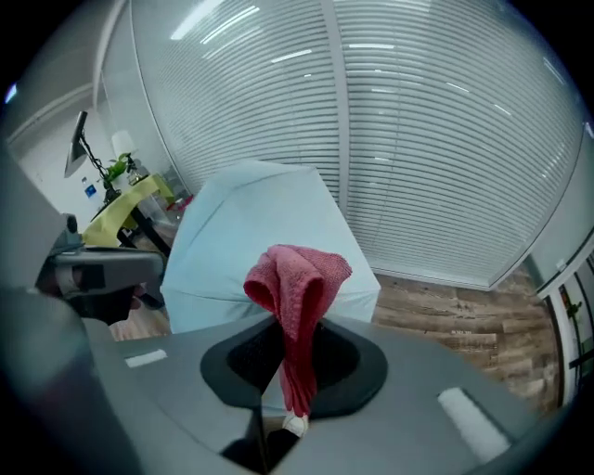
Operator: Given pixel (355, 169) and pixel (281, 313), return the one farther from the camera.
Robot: pixel (355, 169)
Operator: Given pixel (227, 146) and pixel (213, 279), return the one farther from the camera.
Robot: pixel (227, 146)
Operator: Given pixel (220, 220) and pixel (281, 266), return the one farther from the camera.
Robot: pixel (220, 220)
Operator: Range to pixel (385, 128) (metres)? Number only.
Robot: 0.344
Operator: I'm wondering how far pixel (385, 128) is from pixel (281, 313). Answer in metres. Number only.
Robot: 0.572
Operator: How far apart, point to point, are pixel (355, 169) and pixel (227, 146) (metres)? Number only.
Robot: 0.614
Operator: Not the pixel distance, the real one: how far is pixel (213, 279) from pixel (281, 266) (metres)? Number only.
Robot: 0.231
